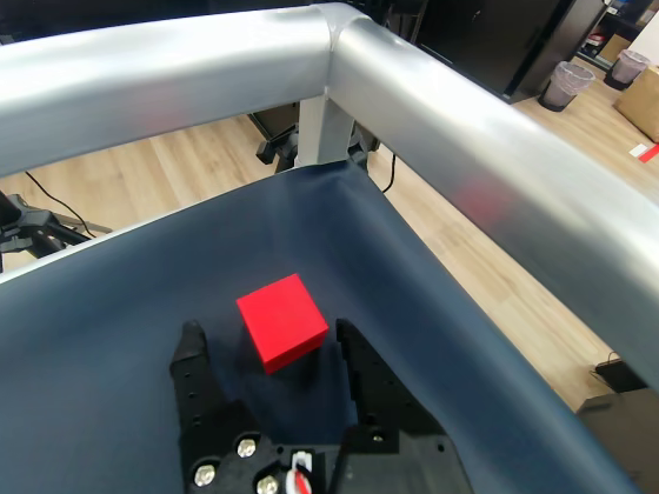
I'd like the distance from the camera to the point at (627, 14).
128.7 centimeters
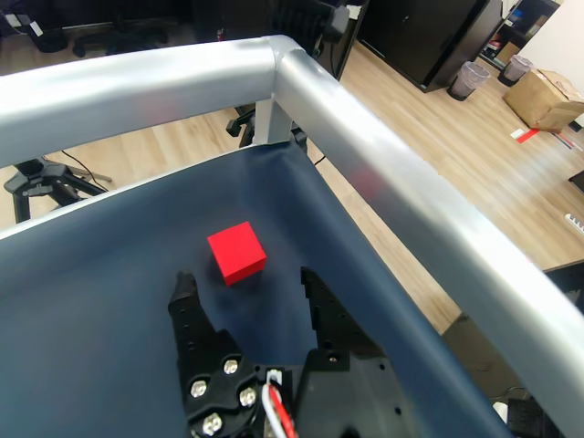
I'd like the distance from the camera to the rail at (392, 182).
12.5 centimeters
